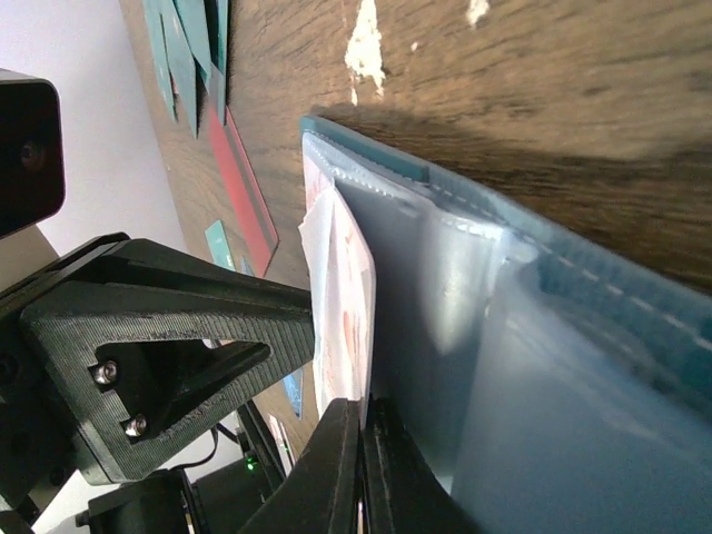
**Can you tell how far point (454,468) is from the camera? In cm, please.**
around 8.7 cm

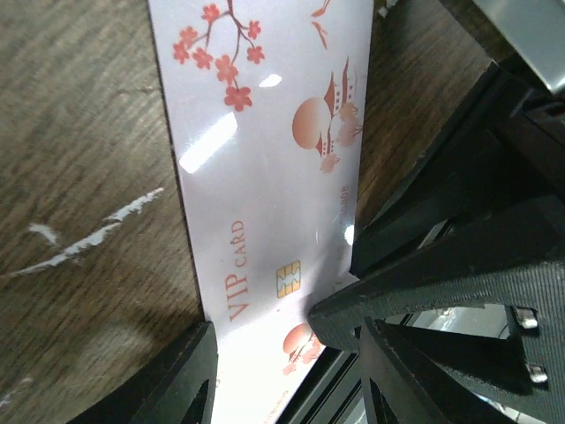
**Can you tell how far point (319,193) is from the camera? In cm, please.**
around 10.3 cm

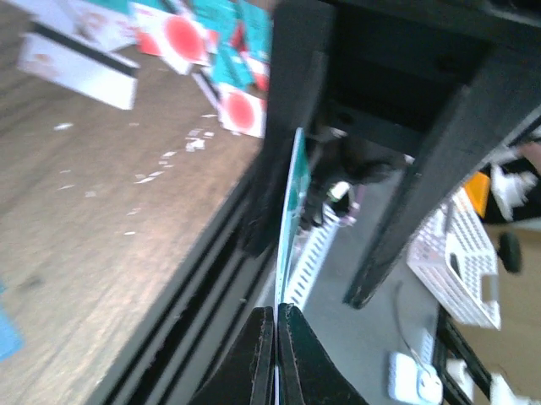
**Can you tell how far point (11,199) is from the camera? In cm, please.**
around 24.1 cm

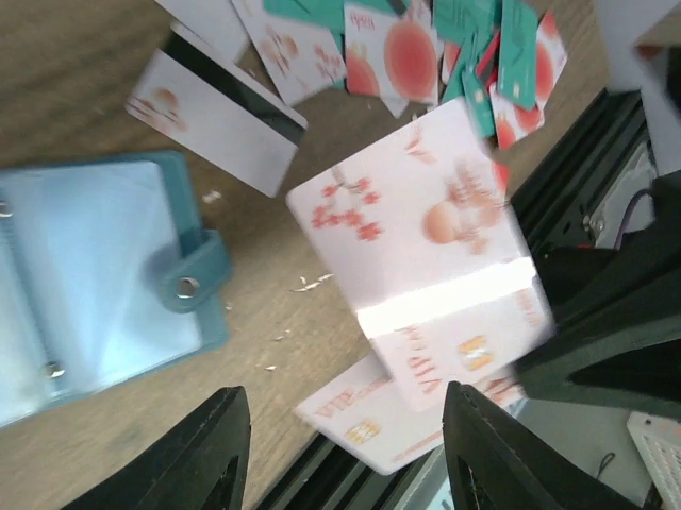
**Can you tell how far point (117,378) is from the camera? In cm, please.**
around 18.8 cm

